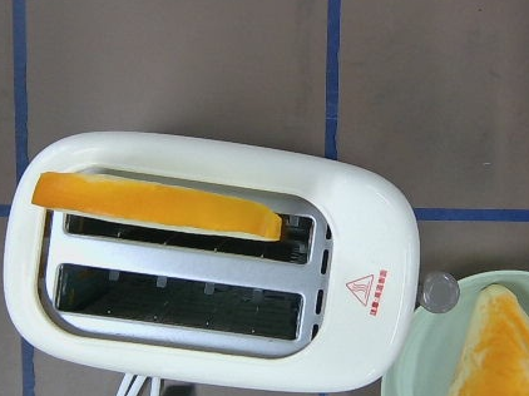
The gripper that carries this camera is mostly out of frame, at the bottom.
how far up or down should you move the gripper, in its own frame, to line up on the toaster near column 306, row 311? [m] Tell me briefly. Go 0.030 m down.
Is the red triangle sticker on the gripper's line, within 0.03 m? yep
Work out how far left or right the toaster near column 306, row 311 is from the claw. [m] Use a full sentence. To be in line with the toaster, the fingertips should slide 0.024 m to the left.
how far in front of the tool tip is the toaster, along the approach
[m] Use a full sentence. For the fingertips to be even with the toaster, the arm must advance 0.155 m.
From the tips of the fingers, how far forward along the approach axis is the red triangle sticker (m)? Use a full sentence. The forward distance from the fingertips along the approach axis to the red triangle sticker is 0.152 m.
